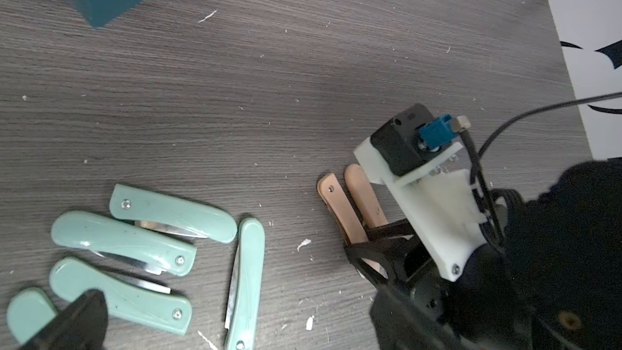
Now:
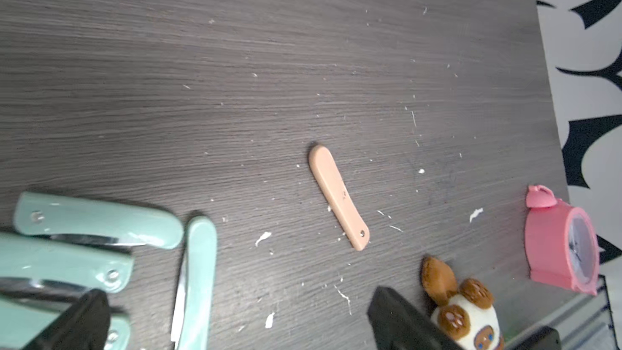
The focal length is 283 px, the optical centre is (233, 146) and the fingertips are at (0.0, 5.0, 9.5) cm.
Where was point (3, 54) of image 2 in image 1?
[107, 77]
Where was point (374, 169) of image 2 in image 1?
[405, 190]
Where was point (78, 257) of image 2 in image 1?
[154, 241]
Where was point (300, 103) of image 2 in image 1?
[336, 126]
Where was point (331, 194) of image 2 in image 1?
[367, 209]
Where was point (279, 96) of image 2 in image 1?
[317, 119]
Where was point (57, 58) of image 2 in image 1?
[144, 81]
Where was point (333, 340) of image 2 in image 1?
out of view
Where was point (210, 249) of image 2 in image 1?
[259, 248]
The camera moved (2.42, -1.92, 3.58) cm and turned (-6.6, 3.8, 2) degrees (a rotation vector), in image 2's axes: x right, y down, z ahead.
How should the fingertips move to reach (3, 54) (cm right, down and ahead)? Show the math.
Match in image 1: (107, 77)
Lens distortion: small
Without the rotation = (107, 77) rotated by (6.6, -3.8, -2) degrees = (76, 43)
Shift in x = 76 - 3 = 73 px
Pixels from centre = 76 - 233 = -157 px
Depth = (focal length × move right - pixels from centre × move ahead) / shift = (283 × 2.42 - (-157) × 3.58) / 73 = (684.86 - (-562.06)) / 73 = 1246.92 / 73 = 17.1 cm
Right of the camera ≈ -14.0 cm
Down from the camera ≈ -5.2 cm
From the fingertips = (right, down, depth) - fingertips = (-14.0, -5.2, 17.1) - (0.0, 5.0, 9.5) = (-14.0, -10.2, 7.6) cm
Would closing now pinch that exact spot? no
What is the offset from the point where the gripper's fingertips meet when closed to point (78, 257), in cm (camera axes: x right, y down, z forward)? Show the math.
Match in image 1: (154, 241)
Lens distortion: small
Without the rotation = (154, 241) rotated by (6.6, -3.8, -2) degrees = (139, 210)
Shift in x = 139 - 78 = 61 px
Pixels from centre = 139 - 233 = -94 px
Depth = (focal length × move right - pixels from centre × move ahead) / shift = (283 × 2.42 - (-94) × 3.58) / 61 = (684.86 - (-336.52)) / 61 = 1021.38 / 61 = 16.7 cm
Right of the camera ≈ -9.2 cm
Down from the camera ≈ 6.1 cm
From the fingertips = (right, down, depth) - fingertips = (-9.2, 6.1, 16.7) - (0.0, 5.0, 9.5) = (-9.2, 1.1, 7.2) cm
Would closing now pinch that exact spot? no
